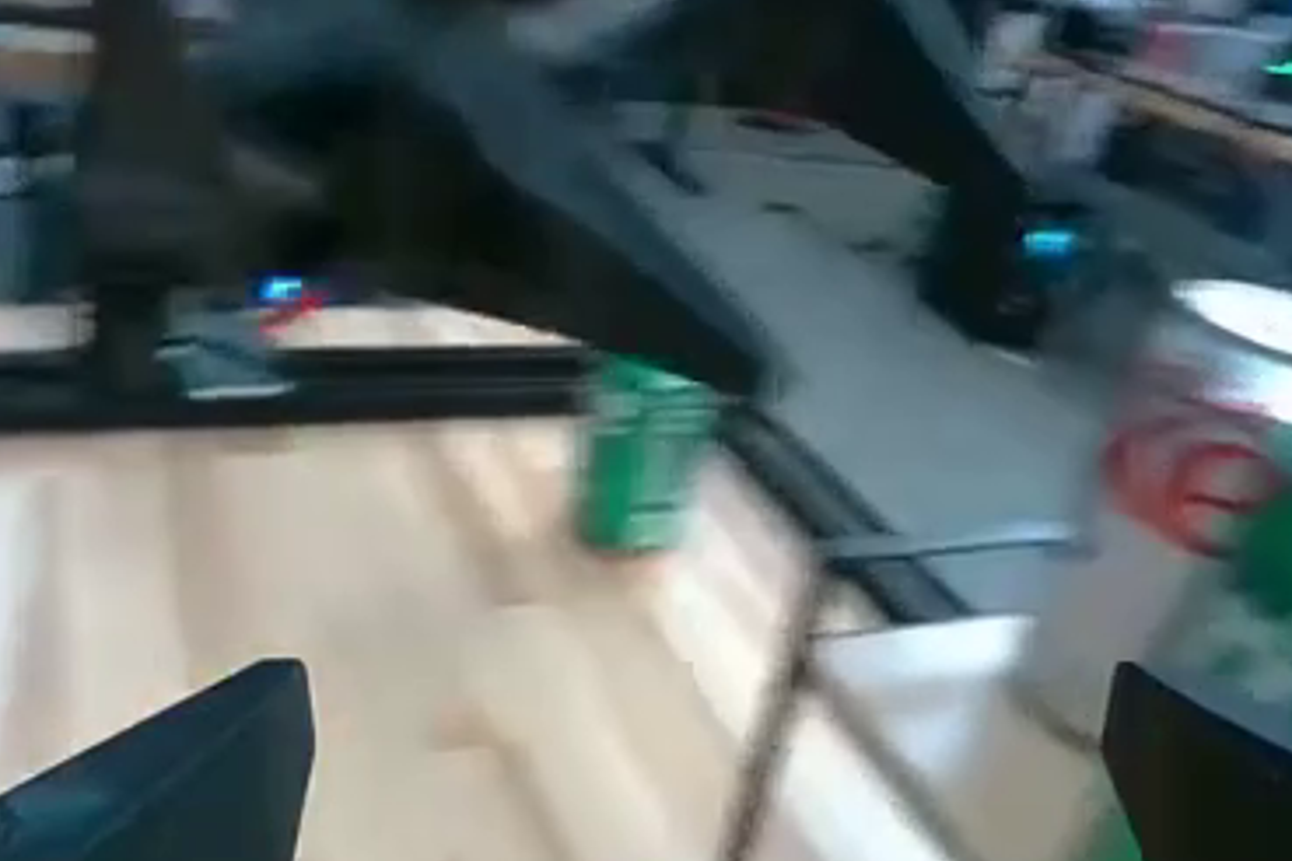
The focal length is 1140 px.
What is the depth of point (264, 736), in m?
0.094
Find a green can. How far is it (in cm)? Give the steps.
Pixel: (649, 432)
Edges: (587, 450), (695, 465)
Size in the image = √((695 - 587)² + (465 - 450)²) = 109 px
Physical size ≈ 5.7 cm
Depth = focal length × physical size / size in the image = 1140 × 5.7 / 109 = 59.6 cm
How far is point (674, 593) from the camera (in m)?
0.610
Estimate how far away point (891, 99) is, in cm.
23.5
